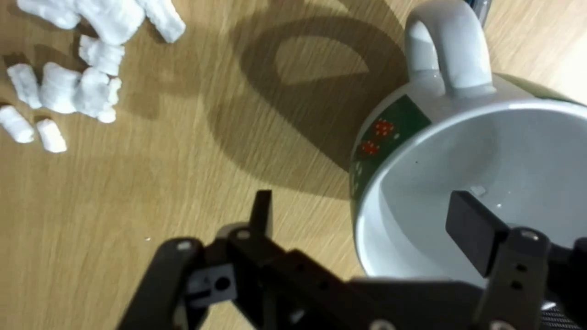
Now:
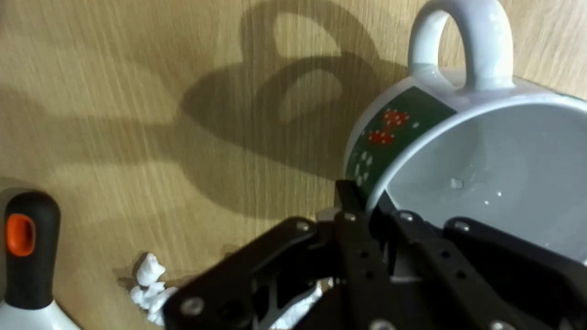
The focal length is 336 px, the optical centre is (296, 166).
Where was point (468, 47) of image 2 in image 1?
moved
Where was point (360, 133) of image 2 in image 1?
moved
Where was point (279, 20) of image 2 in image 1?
out of view
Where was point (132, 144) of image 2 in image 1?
out of view
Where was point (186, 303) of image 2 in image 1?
on the gripper
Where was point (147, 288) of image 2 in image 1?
out of view
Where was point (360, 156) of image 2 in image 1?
moved
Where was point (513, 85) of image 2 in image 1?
moved
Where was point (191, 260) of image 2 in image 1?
out of view
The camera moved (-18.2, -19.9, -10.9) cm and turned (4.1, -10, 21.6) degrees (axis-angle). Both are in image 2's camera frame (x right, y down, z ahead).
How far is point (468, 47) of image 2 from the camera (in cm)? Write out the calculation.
Match in image 1: it moved, so can't triangulate
Depth by eye ≈ 12.9 cm
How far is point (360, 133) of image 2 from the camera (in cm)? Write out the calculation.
Match in image 1: it moved, so can't triangulate
Depth by eye ≈ 16.8 cm
